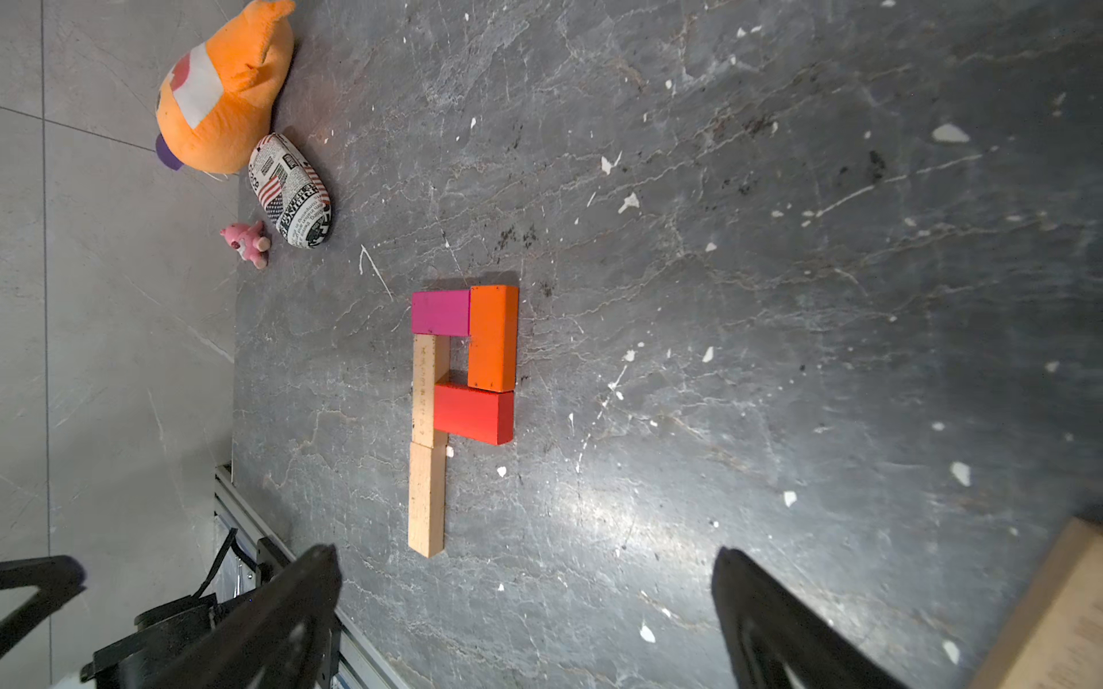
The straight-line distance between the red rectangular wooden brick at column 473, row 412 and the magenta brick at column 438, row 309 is 3 inches.
